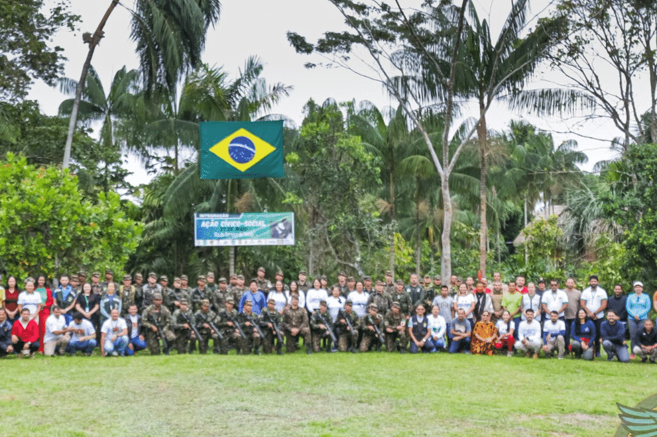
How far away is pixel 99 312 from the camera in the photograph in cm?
1514

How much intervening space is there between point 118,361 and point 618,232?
17.2m

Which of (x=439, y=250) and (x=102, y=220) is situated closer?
(x=102, y=220)

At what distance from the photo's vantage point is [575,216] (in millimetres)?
29488

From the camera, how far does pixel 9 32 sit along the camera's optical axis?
21622 millimetres

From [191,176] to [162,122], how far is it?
2228mm

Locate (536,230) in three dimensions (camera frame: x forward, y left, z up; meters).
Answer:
(29.15, -6.72, -0.37)

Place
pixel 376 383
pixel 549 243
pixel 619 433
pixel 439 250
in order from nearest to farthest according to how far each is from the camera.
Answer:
1. pixel 619 433
2. pixel 376 383
3. pixel 549 243
4. pixel 439 250

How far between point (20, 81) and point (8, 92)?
0.44 metres

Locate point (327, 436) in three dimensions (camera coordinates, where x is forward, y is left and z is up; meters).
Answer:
(7.86, 0.01, -1.92)

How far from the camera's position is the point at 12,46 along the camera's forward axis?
21817mm

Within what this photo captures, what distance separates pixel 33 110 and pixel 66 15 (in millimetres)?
2685

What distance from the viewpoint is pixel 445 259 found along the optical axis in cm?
2295

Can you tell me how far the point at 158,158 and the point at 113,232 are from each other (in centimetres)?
1389

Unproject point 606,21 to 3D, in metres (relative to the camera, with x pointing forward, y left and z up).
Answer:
(24.98, -7.73, 5.49)

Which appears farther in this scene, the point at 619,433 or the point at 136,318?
the point at 136,318

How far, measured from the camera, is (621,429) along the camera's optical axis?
8077 millimetres

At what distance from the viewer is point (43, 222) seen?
54.7 feet

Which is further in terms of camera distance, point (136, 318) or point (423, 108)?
point (423, 108)

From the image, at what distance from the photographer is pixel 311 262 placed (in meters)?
26.3

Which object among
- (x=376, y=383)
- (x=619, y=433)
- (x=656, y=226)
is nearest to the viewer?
(x=619, y=433)

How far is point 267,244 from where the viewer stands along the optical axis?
2033 centimetres

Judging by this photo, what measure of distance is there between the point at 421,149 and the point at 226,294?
54.4 ft
